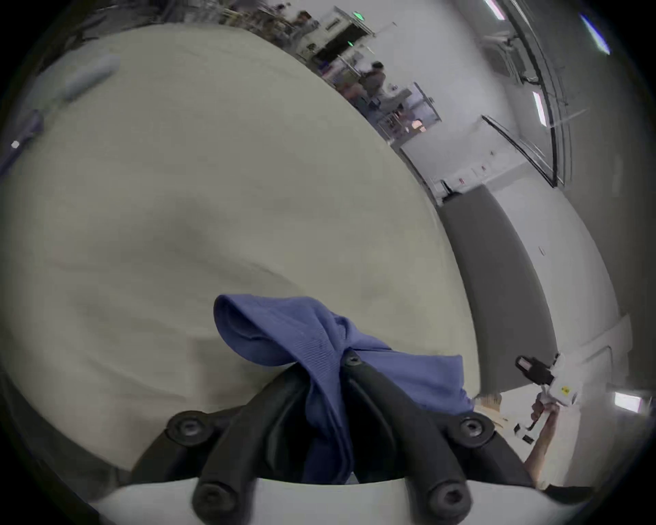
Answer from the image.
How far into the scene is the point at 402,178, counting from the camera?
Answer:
From the lens, the point at 402,178 is about 0.902 meters away.
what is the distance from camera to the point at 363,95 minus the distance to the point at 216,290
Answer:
How much farther the point at 363,95 is than the point at 216,290 from the camera: 2.667 meters.
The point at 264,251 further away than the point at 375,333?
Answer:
No
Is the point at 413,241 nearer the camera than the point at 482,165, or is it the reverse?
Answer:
Checking the point at 413,241 against the point at 482,165, the one with less depth is the point at 413,241.
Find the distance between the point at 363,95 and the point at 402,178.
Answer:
Measured point to point, the point at 363,95 and the point at 402,178 are 3.398 meters apart.
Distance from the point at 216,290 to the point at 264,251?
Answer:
Taking depth into account, the point at 264,251 and the point at 216,290 are 0.066 meters apart.
